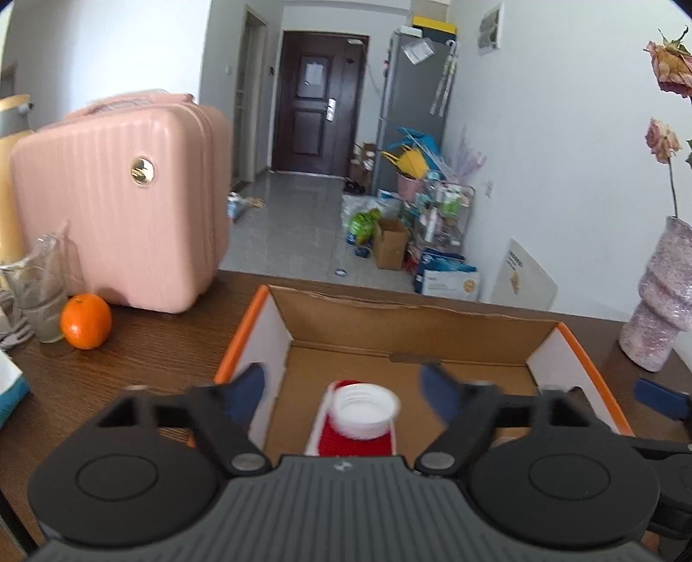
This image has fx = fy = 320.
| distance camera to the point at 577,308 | 82.4 centimeters |
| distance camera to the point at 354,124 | 399.3 centimeters |
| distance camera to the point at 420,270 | 182.0 centimeters |
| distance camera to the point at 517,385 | 31.4 centimeters |
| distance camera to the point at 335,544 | 3.8 centimeters |
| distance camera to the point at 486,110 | 160.3 centimeters |
